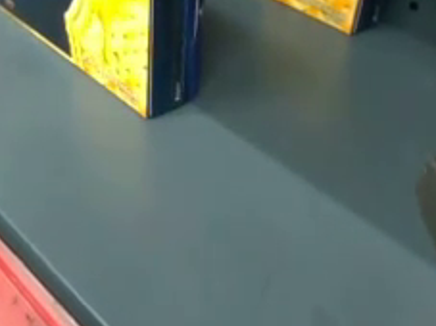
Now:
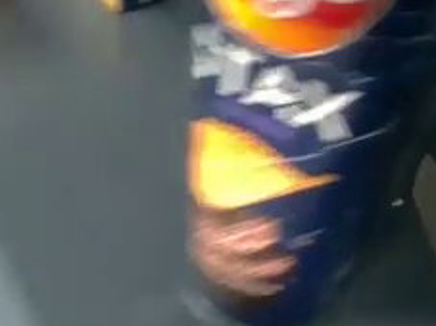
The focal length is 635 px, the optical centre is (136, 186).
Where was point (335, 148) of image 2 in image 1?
out of view
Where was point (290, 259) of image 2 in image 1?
out of view
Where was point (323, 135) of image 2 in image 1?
out of view
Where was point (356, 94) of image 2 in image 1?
out of view
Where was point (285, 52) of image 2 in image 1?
out of view
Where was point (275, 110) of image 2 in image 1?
out of view
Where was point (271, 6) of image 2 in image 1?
out of view
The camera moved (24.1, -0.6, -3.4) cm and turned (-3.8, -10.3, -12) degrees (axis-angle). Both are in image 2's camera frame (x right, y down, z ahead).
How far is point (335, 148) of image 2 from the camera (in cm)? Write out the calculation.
In image 1: out of view, so can't triangulate
Depth ≈ 18.8 cm
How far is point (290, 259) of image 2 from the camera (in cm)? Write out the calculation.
In image 1: out of view, so can't triangulate
Depth ≈ 23.3 cm
